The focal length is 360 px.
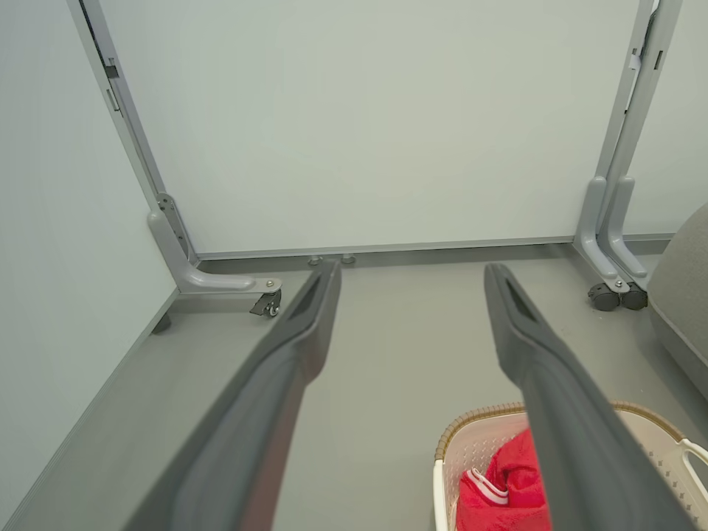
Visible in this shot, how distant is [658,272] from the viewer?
0.569 meters

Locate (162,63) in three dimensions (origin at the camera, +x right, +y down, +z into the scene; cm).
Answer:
(-34.0, -36.2, 66.8)

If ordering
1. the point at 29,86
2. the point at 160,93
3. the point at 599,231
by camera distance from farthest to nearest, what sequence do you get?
the point at 599,231
the point at 160,93
the point at 29,86

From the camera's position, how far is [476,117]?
0.690m

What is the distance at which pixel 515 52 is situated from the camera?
619 millimetres

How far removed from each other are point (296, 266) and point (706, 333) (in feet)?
2.738

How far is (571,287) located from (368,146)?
0.567 m

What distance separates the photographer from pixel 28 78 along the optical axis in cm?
47.4

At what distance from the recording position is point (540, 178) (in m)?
0.757

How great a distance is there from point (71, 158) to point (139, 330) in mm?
300

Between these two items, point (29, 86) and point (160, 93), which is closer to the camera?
point (29, 86)

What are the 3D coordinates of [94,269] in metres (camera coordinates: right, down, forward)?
(-0.391, 0.006, 0.592)

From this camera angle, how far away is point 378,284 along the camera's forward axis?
87.8 centimetres

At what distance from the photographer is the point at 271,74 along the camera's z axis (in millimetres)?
670

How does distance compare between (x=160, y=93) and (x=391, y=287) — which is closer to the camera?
(x=160, y=93)

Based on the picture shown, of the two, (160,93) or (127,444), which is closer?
(127,444)

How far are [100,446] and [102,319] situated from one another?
212 mm

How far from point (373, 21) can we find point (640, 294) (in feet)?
2.476

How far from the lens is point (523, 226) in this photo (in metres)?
0.827

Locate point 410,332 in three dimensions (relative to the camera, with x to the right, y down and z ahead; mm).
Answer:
(118, 138, 745)

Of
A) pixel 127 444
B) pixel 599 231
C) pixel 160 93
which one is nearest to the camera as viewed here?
pixel 127 444

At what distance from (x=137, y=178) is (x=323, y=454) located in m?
0.568

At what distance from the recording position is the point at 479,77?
0.648 meters
